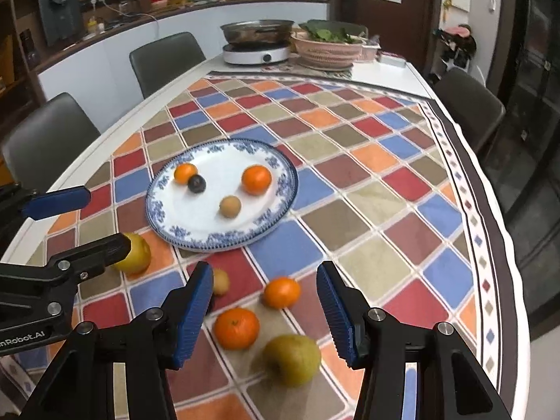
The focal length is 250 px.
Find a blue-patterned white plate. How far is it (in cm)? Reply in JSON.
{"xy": [184, 218], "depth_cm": 30.7}
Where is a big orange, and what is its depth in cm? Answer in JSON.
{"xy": [235, 328], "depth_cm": 18.7}
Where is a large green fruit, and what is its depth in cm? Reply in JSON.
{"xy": [293, 358], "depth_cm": 15.6}
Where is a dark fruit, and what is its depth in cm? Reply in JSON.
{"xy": [195, 183], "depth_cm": 32.1}
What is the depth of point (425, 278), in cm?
23.1
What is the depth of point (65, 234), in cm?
29.9
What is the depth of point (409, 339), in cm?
6.5
